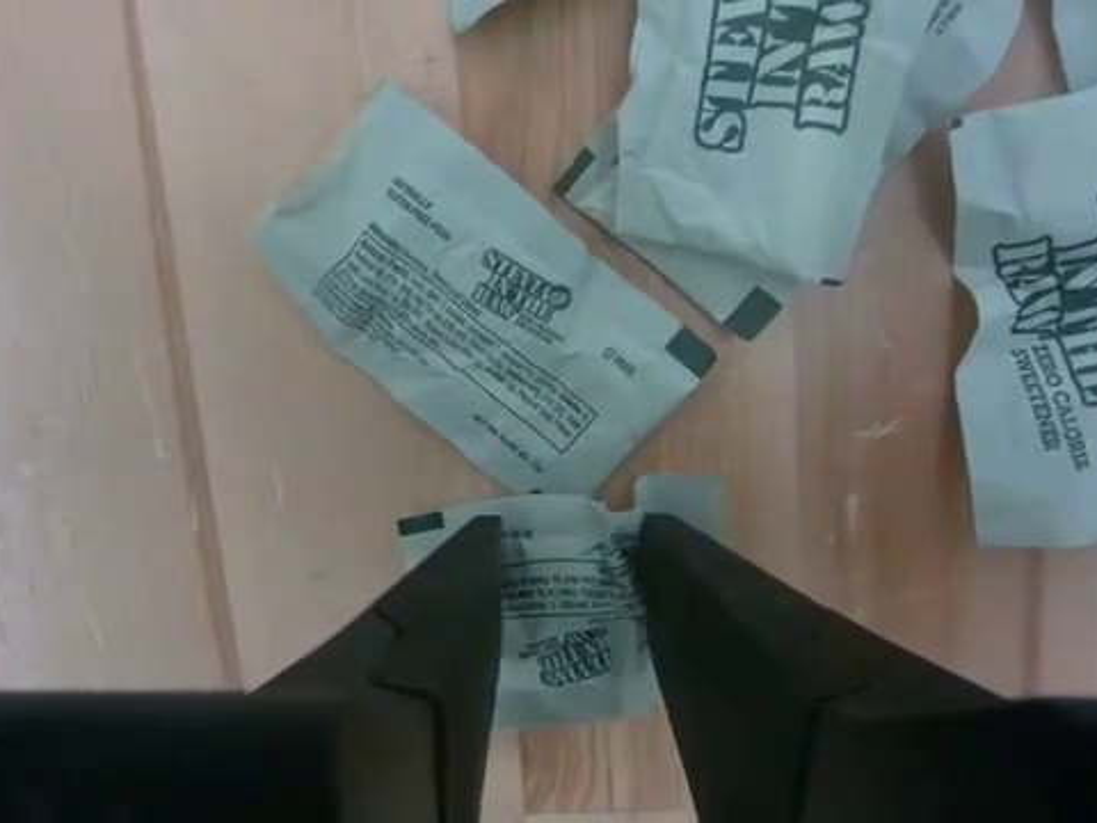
To hold on to the green-and-white Stevia packet at [762, 101] with a single half-width crop, which side should I cut away, right or left?
left
If you slide a sheet of paper down over the printed photo from its top edge, which of the green-and-white Stevia packet at [762, 101] or the sweetener packet at [442, 282] gets hidden first?
the green-and-white Stevia packet
If the sweetener packet at [442, 282] and the green-and-white Stevia packet at [762, 101] swapped places, on which side of the sweetener packet at [442, 282] would the green-and-white Stevia packet at [762, 101] then be in the image, right or left?
left
